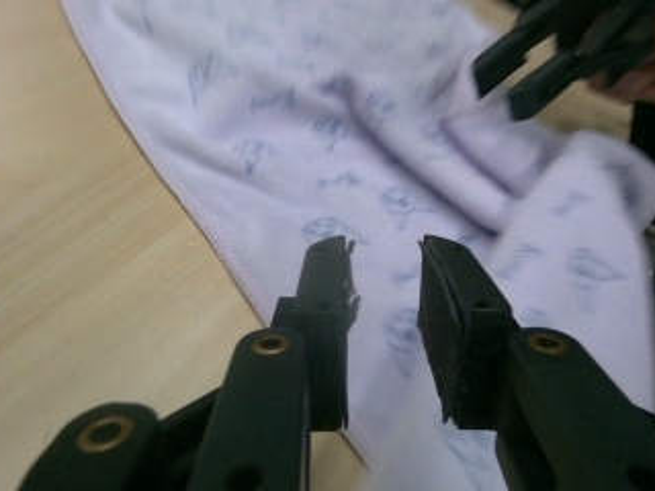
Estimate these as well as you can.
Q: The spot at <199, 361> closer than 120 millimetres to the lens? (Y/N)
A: N
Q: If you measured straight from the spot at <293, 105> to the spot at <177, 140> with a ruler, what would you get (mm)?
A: 74 millimetres
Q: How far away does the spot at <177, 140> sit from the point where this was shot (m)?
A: 0.219 metres
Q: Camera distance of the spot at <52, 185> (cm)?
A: 18.8 centimetres
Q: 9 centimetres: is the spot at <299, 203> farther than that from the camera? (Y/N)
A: Y
